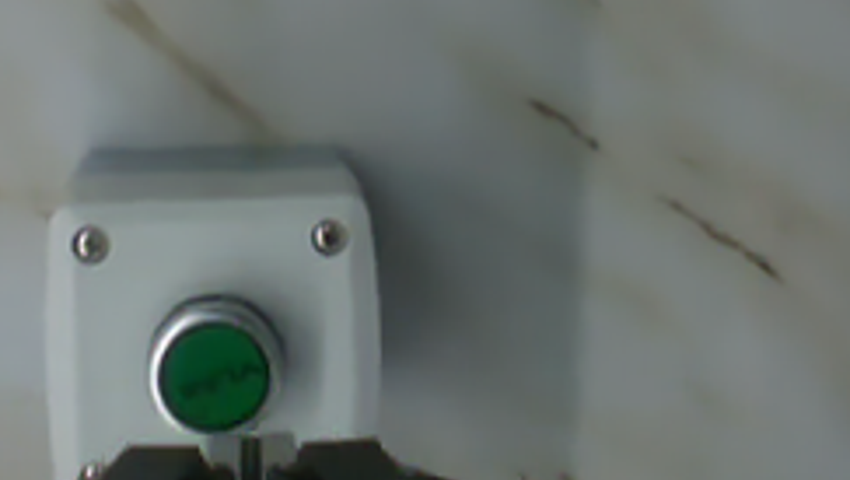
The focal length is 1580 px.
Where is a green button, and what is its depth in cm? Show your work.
Location: (211, 373)
Endpoints: (174, 339), (251, 416)
Apparent size = √((251 - 174)² + (416 - 339)²) = 109 px
Real size ≈ 2.3 cm
Distance = focal length × real size / apparent size = 1580 × 2.3 / 109 = 33.3 cm
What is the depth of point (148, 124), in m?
0.40
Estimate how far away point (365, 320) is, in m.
0.34
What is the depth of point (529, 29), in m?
0.40
